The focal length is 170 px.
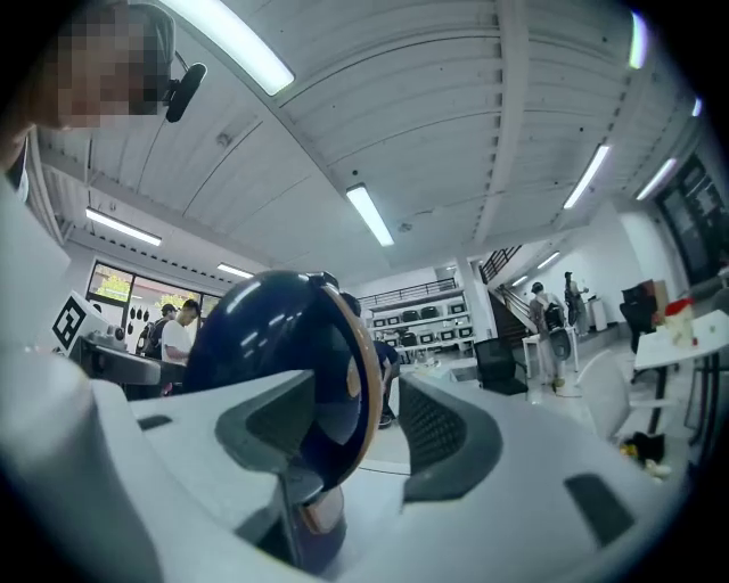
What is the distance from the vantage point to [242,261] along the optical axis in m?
2.83

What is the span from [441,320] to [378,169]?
2.50 meters

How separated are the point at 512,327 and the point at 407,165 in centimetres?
586.7

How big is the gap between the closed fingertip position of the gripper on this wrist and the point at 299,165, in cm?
195.1

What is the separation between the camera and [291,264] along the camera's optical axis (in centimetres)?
337.2

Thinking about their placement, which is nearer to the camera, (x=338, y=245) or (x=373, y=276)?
(x=338, y=245)

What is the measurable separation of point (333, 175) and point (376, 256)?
1.94 m

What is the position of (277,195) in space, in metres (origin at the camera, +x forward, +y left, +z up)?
(1.761, 0.904, 1.095)

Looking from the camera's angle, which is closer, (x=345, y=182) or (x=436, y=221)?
(x=345, y=182)

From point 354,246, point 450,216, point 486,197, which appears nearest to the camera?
point 486,197

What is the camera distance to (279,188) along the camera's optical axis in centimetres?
167.8

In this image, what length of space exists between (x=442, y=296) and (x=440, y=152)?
7.655 ft

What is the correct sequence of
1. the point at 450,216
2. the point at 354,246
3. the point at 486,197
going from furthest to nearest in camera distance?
1. the point at 354,246
2. the point at 450,216
3. the point at 486,197

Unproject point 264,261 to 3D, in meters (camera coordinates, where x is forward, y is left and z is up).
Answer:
(2.959, 1.671, 0.519)

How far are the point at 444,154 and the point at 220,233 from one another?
10.337ft

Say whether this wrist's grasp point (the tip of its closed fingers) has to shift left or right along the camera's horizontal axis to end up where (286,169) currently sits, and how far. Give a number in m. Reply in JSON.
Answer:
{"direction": "left", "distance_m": 0.689}

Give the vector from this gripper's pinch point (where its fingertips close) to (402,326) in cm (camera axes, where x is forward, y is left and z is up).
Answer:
(289.9, -86.1, -61.4)

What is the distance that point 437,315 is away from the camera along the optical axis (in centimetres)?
280.2

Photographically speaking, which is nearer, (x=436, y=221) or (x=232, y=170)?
(x=232, y=170)

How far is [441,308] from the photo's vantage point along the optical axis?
284.7cm

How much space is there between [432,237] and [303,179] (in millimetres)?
2361

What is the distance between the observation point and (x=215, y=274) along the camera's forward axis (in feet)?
10.79

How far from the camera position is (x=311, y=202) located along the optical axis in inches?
76.45

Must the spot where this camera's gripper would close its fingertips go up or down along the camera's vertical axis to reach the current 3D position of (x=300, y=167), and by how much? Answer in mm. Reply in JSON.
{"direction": "up", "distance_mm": 1282}

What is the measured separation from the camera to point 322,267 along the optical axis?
3610 mm

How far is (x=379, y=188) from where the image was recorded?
6.139 feet

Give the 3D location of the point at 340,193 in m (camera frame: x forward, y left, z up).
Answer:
(1.683, 0.161, 1.022)
